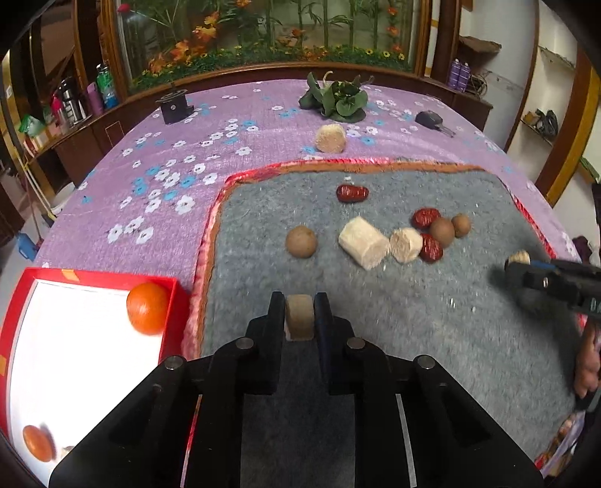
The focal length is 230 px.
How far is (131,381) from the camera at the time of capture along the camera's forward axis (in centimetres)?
10.5

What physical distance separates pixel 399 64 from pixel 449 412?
1.644 m

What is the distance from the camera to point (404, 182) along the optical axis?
9.10 inches

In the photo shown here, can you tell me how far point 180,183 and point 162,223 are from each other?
0.066 m

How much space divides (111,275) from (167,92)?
52.46 inches

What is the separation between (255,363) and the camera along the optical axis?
2.86 inches

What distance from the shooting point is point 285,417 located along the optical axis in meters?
0.102

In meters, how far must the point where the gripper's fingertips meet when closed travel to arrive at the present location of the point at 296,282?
0.029

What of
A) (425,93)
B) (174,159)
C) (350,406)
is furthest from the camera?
(425,93)

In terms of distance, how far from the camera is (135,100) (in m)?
0.901

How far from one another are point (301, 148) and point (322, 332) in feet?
0.837

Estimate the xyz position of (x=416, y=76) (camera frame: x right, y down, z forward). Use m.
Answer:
(0.761, -1.075, 1.029)

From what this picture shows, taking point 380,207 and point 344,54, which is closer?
point 380,207

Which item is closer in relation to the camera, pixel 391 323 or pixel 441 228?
pixel 391 323

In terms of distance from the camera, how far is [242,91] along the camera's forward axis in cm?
50.9

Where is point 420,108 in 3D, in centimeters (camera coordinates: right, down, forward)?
(30.8, -34.3, 44.5)

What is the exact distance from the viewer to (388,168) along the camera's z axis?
24.3 cm

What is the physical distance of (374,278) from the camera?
15.9cm

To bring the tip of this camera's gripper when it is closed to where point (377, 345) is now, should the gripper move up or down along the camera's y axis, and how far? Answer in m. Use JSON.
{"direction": "down", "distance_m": 0.027}

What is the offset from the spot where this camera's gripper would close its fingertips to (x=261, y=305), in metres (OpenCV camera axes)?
(-0.023, 0.005, 0.016)

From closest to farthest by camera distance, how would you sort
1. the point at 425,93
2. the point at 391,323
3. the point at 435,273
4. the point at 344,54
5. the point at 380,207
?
the point at 391,323 < the point at 435,273 < the point at 380,207 < the point at 344,54 < the point at 425,93

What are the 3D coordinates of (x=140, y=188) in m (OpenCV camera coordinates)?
(-0.205, -0.074, 0.245)

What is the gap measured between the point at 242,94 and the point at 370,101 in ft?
1.047

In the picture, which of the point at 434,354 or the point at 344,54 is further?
the point at 344,54

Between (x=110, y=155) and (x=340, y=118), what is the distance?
45.0 cm

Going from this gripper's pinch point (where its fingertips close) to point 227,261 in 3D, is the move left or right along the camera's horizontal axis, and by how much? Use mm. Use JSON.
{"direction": "left", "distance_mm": 52}

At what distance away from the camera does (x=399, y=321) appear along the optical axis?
13.8 cm
